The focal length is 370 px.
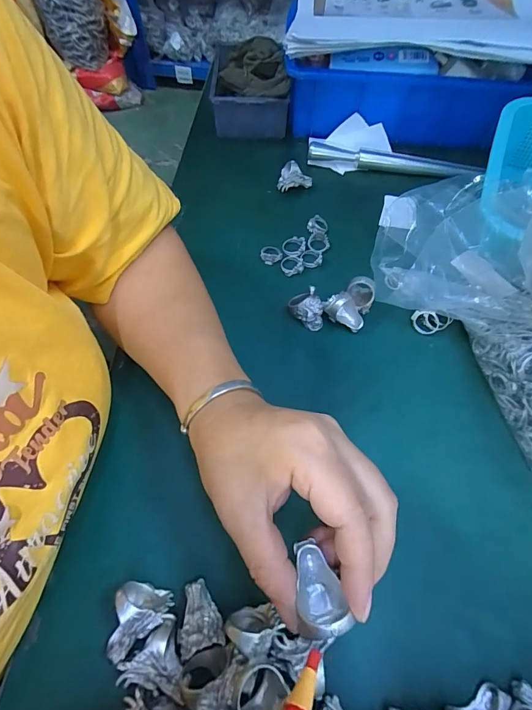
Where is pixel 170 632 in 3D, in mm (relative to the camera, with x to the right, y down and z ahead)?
(-53, 155, 228)

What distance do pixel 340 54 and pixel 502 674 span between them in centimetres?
54.1

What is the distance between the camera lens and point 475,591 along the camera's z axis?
0.250 meters

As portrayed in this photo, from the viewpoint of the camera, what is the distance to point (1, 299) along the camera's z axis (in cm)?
16.1

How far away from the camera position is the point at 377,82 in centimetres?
39.7

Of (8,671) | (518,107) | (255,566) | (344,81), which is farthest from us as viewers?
(344,81)

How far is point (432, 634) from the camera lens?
239 mm

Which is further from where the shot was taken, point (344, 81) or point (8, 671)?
point (344, 81)

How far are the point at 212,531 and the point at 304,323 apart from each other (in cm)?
17.7

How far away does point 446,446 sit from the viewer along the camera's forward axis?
11.50 inches

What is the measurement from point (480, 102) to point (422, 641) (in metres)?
0.523

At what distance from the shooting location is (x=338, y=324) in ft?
1.086

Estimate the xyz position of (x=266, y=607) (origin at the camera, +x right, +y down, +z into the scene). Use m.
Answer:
(0.001, 0.149, 0.239)

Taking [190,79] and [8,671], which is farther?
[190,79]

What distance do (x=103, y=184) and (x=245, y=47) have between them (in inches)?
16.83

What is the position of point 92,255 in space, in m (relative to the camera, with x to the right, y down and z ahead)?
(-0.103, -0.061, 0.221)

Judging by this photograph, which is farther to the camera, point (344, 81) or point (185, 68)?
point (185, 68)

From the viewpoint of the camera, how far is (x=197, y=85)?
2075mm

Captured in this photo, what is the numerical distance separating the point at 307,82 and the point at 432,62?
13.7 centimetres

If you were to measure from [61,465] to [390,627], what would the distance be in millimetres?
217

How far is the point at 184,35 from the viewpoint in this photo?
197.2cm

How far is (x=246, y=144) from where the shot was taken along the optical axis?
0.469 meters

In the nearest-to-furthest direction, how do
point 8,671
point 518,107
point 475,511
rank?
point 8,671
point 475,511
point 518,107
